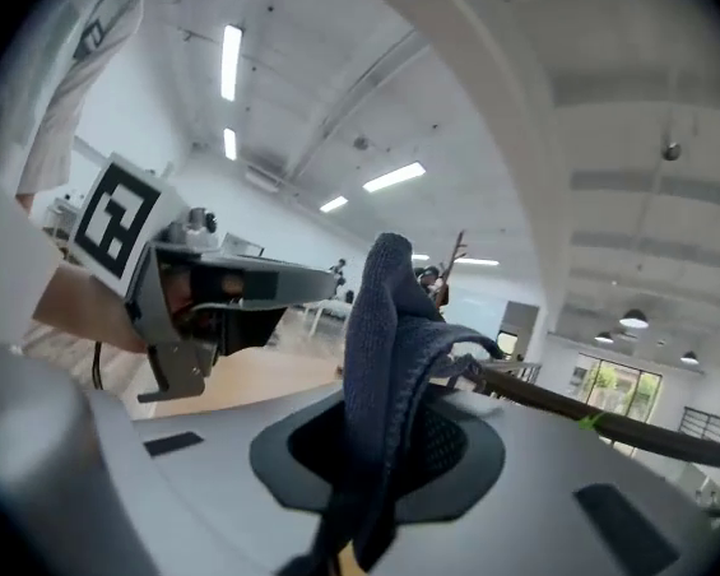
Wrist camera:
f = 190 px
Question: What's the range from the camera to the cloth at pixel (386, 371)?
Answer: 7.3 cm.

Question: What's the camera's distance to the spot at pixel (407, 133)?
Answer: 248.3 cm.

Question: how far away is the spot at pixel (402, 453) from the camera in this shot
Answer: 6.8 cm.

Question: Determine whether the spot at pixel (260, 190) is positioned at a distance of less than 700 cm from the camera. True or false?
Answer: True.

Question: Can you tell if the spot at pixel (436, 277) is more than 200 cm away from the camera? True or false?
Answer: True.

